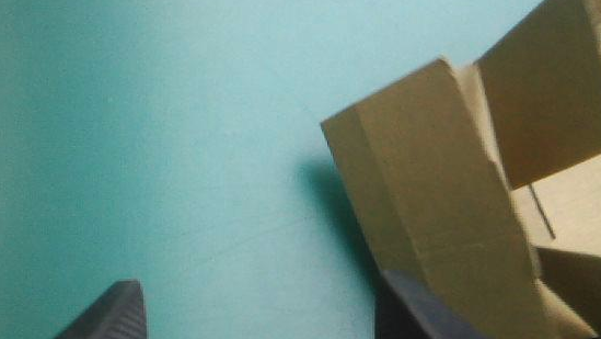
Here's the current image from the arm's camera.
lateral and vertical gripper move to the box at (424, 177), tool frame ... Right 3.5 inches, down 1.2 inches
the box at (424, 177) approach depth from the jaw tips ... 6.4 inches
